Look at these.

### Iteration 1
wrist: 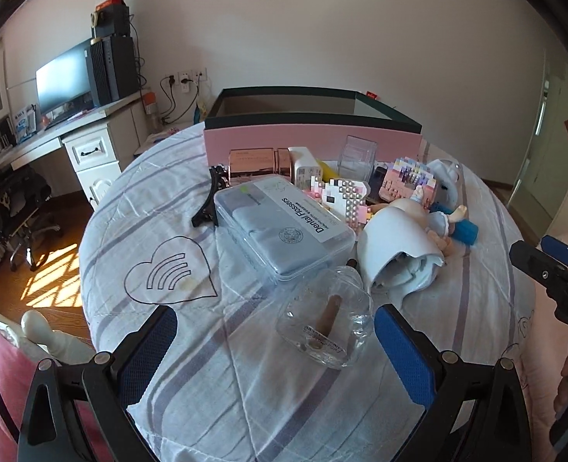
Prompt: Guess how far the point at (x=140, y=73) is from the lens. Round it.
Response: 1.01 metres

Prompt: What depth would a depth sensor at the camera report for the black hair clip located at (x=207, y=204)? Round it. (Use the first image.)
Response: 0.19 metres


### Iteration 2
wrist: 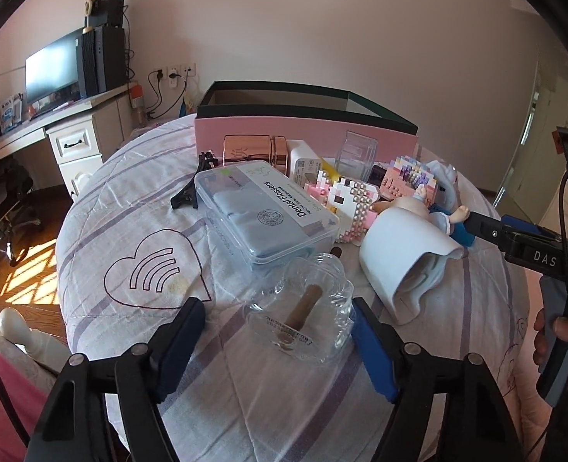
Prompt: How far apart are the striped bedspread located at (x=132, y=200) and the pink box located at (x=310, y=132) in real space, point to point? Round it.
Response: 0.19 metres

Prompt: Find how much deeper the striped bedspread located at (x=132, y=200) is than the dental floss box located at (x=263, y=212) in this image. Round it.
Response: 0.04 metres

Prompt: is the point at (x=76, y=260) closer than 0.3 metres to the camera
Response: Yes


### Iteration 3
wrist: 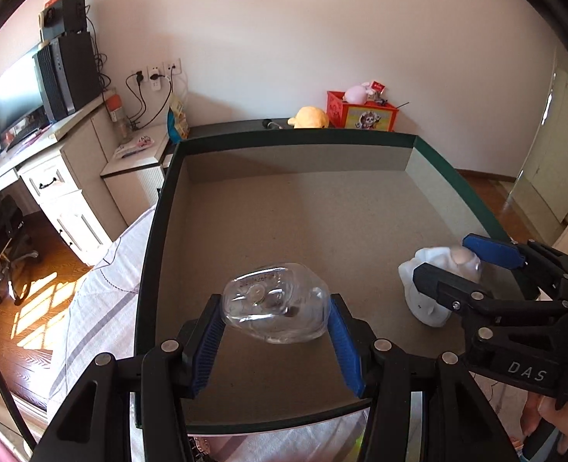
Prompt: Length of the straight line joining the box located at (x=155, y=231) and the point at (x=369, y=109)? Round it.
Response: 1.16 metres


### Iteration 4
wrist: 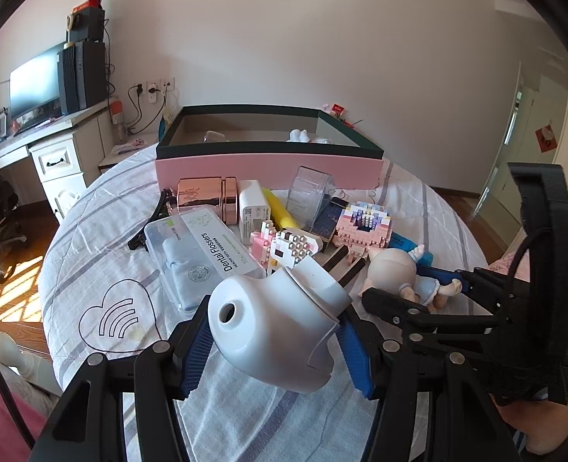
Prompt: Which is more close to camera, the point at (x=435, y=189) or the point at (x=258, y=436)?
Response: The point at (x=258, y=436)

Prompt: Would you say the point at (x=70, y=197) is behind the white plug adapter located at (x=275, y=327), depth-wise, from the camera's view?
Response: Yes

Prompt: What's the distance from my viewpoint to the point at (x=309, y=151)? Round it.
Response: 0.26 metres

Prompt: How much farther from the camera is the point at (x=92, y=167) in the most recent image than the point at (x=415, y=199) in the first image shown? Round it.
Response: 0.67 metres

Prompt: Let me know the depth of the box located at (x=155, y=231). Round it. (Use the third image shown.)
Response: 0.14 metres


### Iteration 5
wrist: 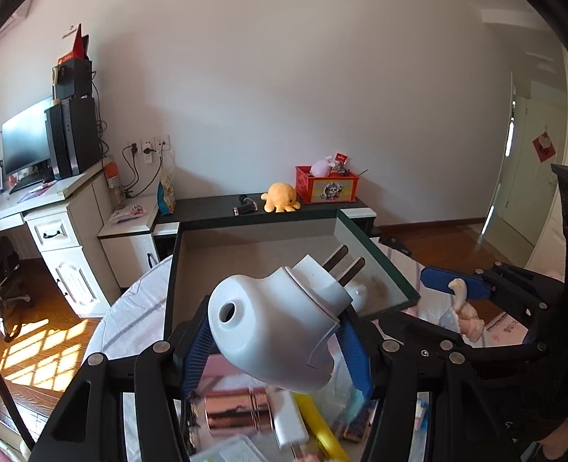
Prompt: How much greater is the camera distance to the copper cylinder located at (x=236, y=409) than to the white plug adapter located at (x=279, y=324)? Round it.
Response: 0.07 metres

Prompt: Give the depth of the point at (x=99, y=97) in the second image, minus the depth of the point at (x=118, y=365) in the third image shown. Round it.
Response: 0.61 metres


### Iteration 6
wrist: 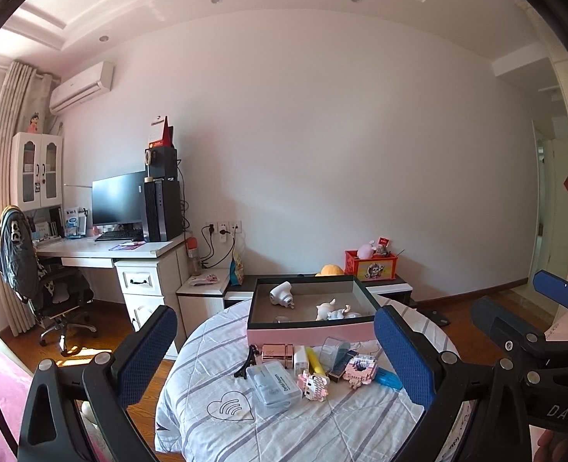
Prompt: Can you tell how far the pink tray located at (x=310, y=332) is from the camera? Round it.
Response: 0.43 metres

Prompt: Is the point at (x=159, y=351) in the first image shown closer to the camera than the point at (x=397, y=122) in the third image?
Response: Yes

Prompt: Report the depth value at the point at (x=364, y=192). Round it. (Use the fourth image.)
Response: 0.31 metres

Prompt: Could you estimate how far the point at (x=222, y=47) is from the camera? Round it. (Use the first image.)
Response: 1.03 metres

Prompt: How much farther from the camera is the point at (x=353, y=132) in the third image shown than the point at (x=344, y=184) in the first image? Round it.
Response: 0.08 metres

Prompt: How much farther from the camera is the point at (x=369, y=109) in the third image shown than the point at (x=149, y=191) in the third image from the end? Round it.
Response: 0.75 metres

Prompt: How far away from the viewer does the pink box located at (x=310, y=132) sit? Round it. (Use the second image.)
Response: 0.25 metres

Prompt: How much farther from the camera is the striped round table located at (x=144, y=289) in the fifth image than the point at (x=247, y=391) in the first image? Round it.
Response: 0.20 metres

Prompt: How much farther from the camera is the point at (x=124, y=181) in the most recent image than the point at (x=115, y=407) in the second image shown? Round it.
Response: 1.34 metres

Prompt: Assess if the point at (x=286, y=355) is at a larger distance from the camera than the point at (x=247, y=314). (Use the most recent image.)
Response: No

